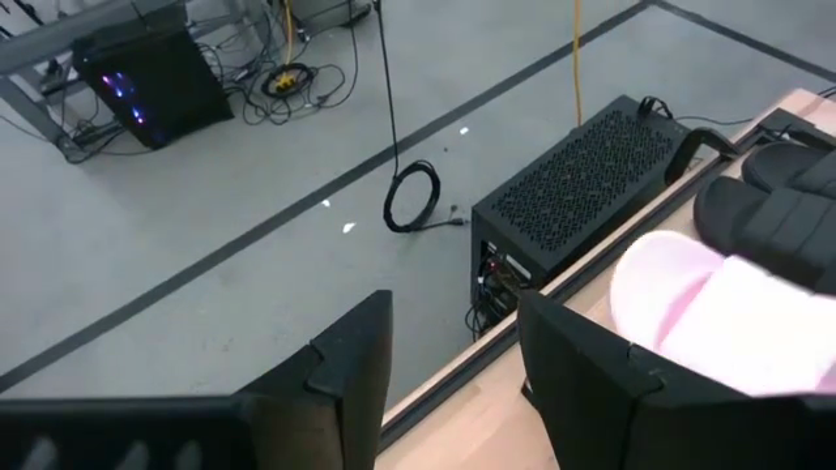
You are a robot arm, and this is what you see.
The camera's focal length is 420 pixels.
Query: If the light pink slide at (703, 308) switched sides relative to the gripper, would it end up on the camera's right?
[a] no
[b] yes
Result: a
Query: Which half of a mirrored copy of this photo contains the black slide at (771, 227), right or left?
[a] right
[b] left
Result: b
